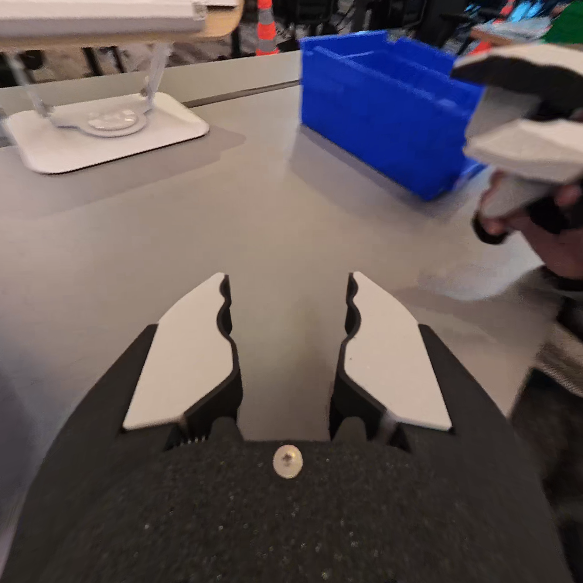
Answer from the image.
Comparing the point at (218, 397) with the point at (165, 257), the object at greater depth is the point at (165, 257).
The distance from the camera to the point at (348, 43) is 40 centimeters.
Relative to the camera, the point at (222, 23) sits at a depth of 28 centimeters.
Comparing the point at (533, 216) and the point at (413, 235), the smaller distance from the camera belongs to the point at (533, 216).
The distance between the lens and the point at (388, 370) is 7 centimeters.
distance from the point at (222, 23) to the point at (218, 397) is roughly 41 centimeters
